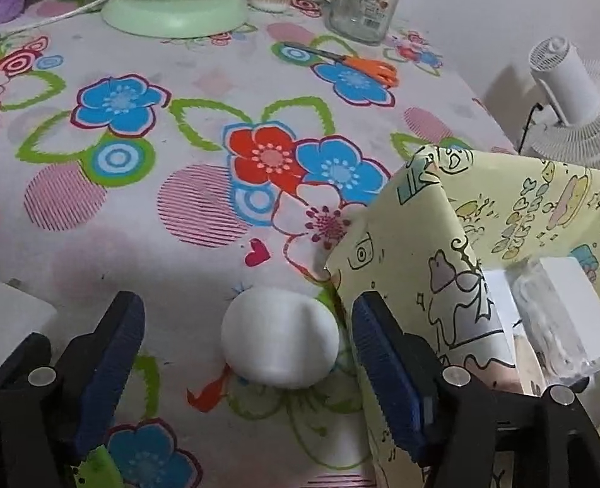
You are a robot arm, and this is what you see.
Prompt: distance from camera to the point at (207, 177)? In centimetres, please. Round it. Digits only.
Response: 23

Prompt: how far away is the point at (359, 47) from the camera in this shot
In centimetres, please. Round it. Digits only.
Response: 41

Prompt: Estimate how far from the lens the point at (155, 358) is. In centimetres, please. Round it. Digits only.
Response: 16

Prompt: I'd like to know the distance between the point at (207, 177) and the point at (554, 263). In centimetres, please. Round it. Digits only.
Response: 23

Prompt: I want to know how far the point at (294, 154) is from the camera. In centimetres, please. Round it. Digits only.
Response: 27

Prompt: Estimate the distance from the camera to the point at (163, 4). In centimetres, please. Round it. Digits only.
Response: 33

Prompt: Tell me the distance from the camera to the point at (327, 216). In centimetres, please. Round it. Digits only.
Response: 24

Prompt: Checking: how far is the point at (554, 263) from my camera right now? In centimetres, please. Round it. Digits only.
Response: 21

